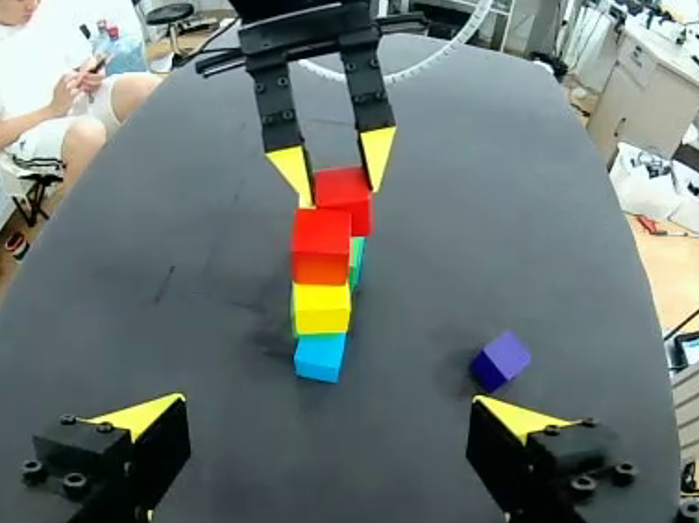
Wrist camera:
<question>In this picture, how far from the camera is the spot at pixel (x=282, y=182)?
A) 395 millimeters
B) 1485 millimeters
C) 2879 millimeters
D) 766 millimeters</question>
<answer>A</answer>
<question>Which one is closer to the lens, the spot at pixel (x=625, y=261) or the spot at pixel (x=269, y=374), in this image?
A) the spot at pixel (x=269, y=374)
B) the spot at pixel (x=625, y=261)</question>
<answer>A</answer>
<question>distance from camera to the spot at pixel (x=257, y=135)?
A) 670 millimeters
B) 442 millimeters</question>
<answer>B</answer>
